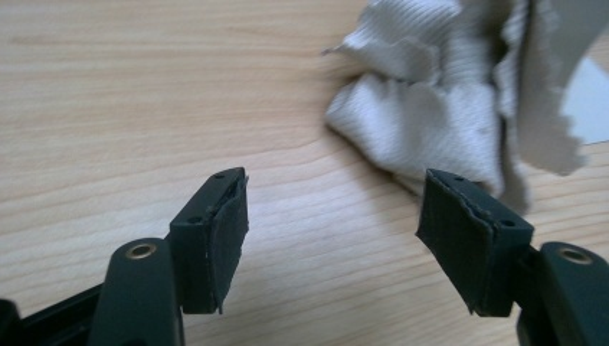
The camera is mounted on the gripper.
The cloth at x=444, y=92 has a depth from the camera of 13.2 centimeters.
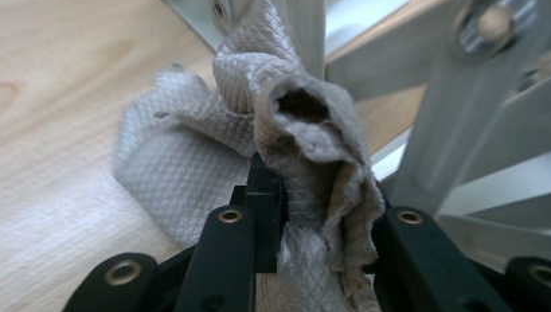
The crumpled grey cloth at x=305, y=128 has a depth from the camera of 7.5 centimeters.
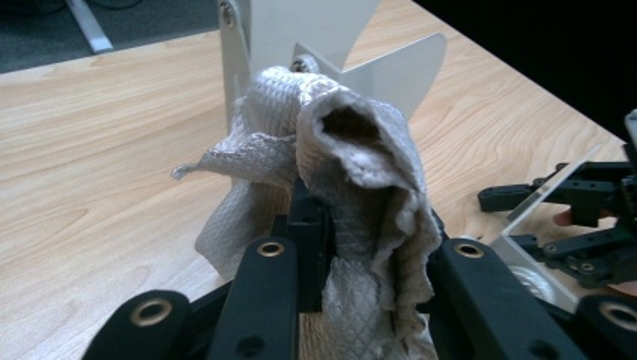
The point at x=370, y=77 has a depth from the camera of 12.9 centimeters.
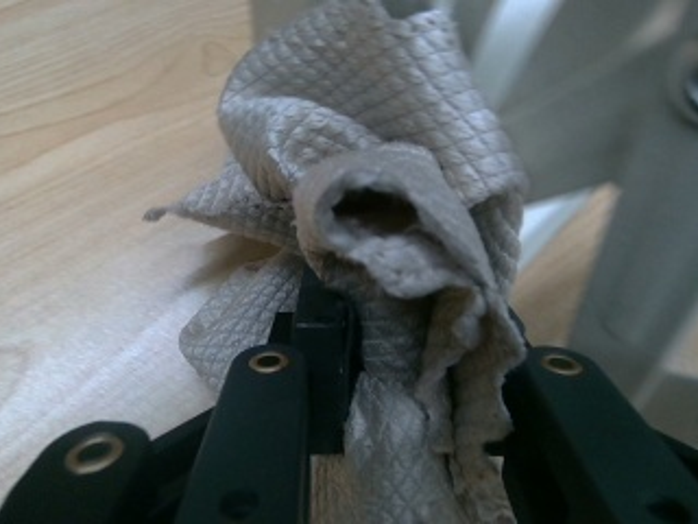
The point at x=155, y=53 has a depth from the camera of 15.4 centimeters.
